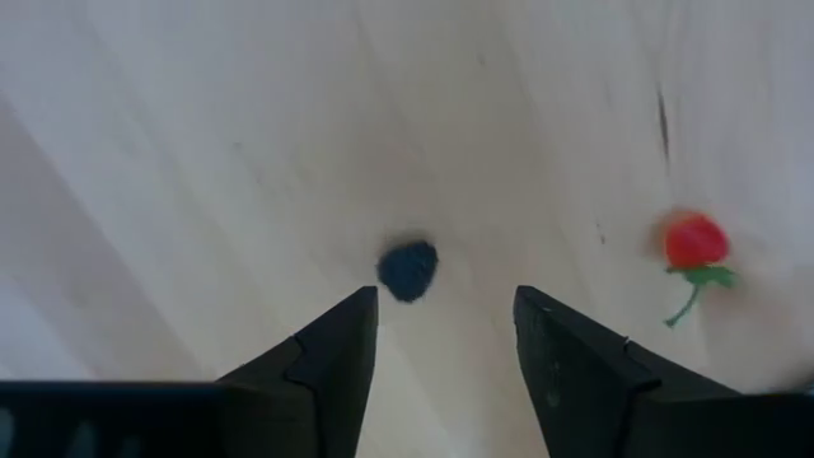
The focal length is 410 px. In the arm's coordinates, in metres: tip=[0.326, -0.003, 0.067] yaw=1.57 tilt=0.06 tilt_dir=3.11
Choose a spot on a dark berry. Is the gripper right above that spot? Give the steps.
Dark berry: at (407, 270)
Where the gripper would land: (432, 221)
Gap right in the image ~ -0.012 m
Gap up in the image ~ -0.023 m
Image right, in the arm's axes = (cos(yaw), sin(yaw)) = (cos(1.57), sin(1.57)) = (0.001, 1.000)
Image up, in the arm's axes = (-sin(yaw), cos(yaw)) = (-1.000, 0.001)
Move = gap right * image right + gap up * image up = -0.012 * (0.001, 1.000) + (-0.023) * (-1.000, 0.001) = (0.023, -0.012) m
Target = tip + move = (0.326, -0.003) + (0.023, -0.012) = (0.349, -0.015) m
Distance to move = sqrt(0.023**2 + (-0.012)**2) = 0.026 m
Lined up (within 0.02 m)? 0.026 >= 0.02, so no
